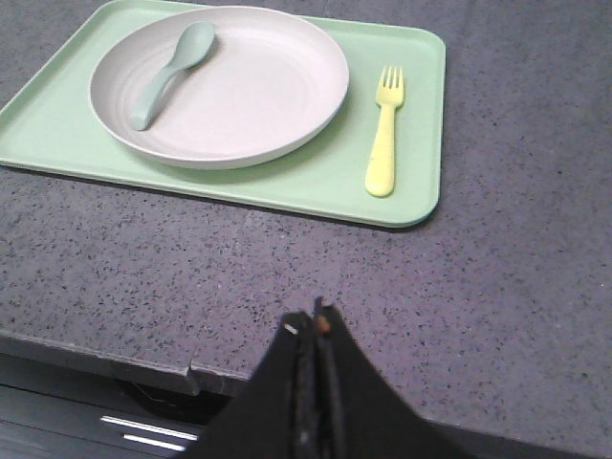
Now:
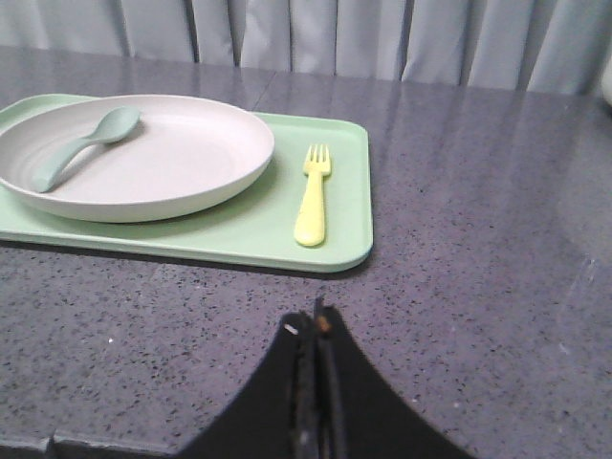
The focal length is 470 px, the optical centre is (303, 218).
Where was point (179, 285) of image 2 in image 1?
[267, 233]
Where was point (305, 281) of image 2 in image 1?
[374, 233]
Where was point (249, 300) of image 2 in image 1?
[325, 252]
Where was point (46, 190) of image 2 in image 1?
[144, 129]
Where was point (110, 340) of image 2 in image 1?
[219, 286]
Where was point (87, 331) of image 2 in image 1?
[200, 276]
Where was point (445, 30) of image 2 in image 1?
out of view
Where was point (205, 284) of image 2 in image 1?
[288, 233]
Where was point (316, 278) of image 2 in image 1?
[383, 231]
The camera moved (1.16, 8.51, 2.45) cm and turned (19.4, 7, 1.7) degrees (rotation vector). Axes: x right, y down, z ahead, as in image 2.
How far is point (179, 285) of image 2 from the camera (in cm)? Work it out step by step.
In image 1: (267, 233)
Lens distortion: small
With the camera's turn undone = (267, 233) rotated by (-19.4, -7, -1.7) degrees = (206, 405)
Disparity in y = 405 − 285 = 120 px
Pixels from centre = 405 − 218 = 187 px
Depth = (focal length × move down − pixels from centre × move ahead) ÷ disparity = (470 × 8.51 − 187 × 2.45) ÷ 120 = (3999.7 − 458.15) ÷ 120 = 3541.55 ÷ 120 = 29.5 cm
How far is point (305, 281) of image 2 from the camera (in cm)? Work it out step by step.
In image 1: (374, 233)
Lens distortion: small
With the camera's turn undone = (374, 233) rotated by (-19.4, -7, -1.7) degrees = (321, 398)
Disparity in y = 398 − 281 = 117 px
Pixels from centre = 398 − 218 = 180 px
Depth = (focal length × move down − pixels from centre × move ahead) ÷ disparity = (470 × 8.51 − 180 × 2.45) ÷ 117 = (3999.7 − 441) ÷ 117 = 3558.7 ÷ 117 = 30.4 cm
